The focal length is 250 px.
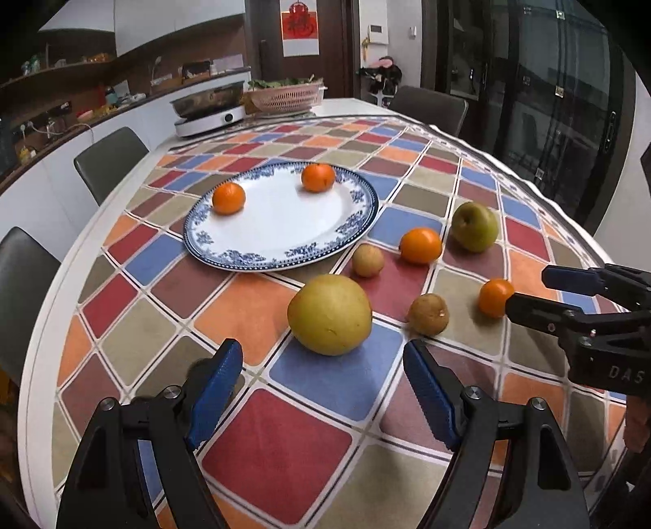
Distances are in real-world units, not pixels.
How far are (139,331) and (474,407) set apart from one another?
0.769 feet

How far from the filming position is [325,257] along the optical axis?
0.200 m

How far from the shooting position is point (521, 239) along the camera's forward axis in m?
0.233

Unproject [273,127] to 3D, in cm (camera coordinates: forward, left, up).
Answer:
(58.3, 13.3, 40.5)

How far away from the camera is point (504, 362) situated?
13.9cm

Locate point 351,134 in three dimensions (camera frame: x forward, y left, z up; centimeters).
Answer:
(49.1, -6.4, 31.7)

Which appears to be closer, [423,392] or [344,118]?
[423,392]

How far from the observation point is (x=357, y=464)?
108mm

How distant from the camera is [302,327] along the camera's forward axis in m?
0.134

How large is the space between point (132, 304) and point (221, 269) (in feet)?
0.331

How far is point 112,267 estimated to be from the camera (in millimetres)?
228

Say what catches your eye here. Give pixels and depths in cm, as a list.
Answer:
- checked tablecloth (281, 444): 11.8 cm
- green pear (474, 227): 19.3 cm
- metal pan (207, 99): 54.8 cm
- large yellow pear (330, 313): 13.1 cm
- blue-rimmed white plate (281, 227): 24.9 cm
- pink basket (287, 96): 59.8 cm

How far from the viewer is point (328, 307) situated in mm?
132

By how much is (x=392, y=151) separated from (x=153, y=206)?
0.429 m

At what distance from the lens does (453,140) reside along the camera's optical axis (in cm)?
50.5

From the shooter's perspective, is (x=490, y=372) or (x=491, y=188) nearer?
(x=490, y=372)

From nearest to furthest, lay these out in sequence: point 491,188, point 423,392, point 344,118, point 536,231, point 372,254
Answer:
point 423,392, point 372,254, point 536,231, point 491,188, point 344,118

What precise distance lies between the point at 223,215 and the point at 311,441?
0.814ft
